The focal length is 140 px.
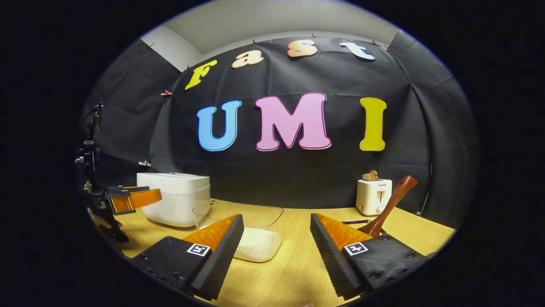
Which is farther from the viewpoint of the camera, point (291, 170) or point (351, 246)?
point (291, 170)

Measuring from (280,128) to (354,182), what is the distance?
1.614 ft

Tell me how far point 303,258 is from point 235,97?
0.856m

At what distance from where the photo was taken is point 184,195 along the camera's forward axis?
331mm

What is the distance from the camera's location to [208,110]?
724 millimetres

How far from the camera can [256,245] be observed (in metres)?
0.214

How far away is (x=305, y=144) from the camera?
0.629m

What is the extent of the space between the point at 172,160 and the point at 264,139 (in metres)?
0.740

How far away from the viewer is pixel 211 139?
28.53 inches

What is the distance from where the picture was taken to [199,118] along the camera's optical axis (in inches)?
29.18

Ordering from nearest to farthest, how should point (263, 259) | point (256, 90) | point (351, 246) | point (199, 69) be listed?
point (351, 246) → point (263, 259) → point (256, 90) → point (199, 69)

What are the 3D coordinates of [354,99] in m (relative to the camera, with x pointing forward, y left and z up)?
(0.545, -0.402, 0.332)

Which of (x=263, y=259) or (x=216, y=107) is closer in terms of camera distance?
(x=263, y=259)

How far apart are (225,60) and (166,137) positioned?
2.676 ft

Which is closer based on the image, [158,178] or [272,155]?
[158,178]

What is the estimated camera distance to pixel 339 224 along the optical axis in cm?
10.6

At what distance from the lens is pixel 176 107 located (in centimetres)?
80.9

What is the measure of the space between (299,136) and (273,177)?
26.6 cm

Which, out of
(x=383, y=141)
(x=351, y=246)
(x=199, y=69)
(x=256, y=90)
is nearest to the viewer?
(x=351, y=246)

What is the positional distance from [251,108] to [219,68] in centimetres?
51.9

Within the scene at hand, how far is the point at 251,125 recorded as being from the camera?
67.9 cm

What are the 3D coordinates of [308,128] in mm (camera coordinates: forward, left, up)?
(616, -162, 156)

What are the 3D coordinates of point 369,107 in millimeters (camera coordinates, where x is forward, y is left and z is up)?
(523, -480, 286)
